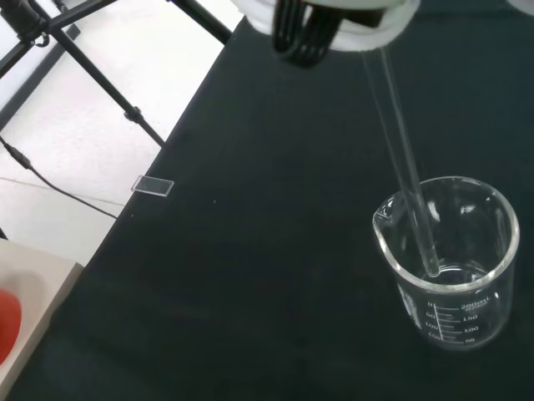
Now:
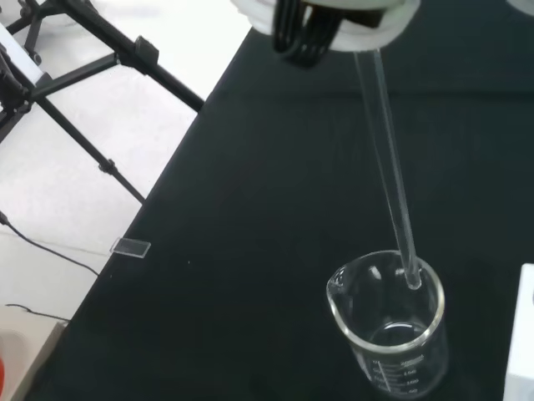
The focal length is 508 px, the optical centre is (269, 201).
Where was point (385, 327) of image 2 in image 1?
[440, 268]
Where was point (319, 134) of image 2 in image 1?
[360, 61]
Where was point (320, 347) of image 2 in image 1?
[360, 292]
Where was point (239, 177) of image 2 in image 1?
[270, 110]
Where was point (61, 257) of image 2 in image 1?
[91, 209]
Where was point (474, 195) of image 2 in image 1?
out of view
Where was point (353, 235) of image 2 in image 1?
[398, 170]
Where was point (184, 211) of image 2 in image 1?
[210, 148]
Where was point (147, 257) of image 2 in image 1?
[169, 196]
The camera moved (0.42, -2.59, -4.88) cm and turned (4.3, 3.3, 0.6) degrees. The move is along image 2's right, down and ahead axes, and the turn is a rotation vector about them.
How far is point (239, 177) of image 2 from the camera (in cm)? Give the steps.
Same point in image 1: (270, 110)
Lens distortion: small
Without the rotation = (270, 110) rotated by (-4.3, -3.3, -0.6) degrees = (240, 149)
Shift in y = 149 - 177 = -28 px
Pixels from centre = 149 - 201 = -52 px
Depth = (focal length × move down - pixels from centre × move ahead) / shift = (508 × (-2.59) - (-52) × (-4.88)) / (-28) = (-1315.72 - 253.76) / (-28) = -1569.48 / (-28) = 56.1 cm
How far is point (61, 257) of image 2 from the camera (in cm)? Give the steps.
Same point in image 1: (91, 209)
Lens distortion: small
Without the rotation = (91, 209) rotated by (-4.3, -3.3, -0.6) degrees = (57, 250)
Shift in y = 250 - 257 = -7 px, too small to triangulate
Estimated depth ≈ 176.3 cm
